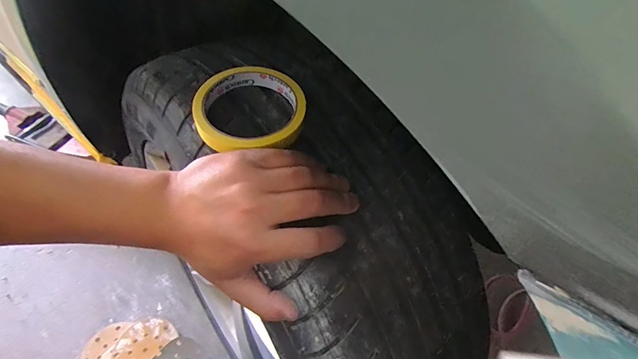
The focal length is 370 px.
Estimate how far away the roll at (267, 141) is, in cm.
31.2
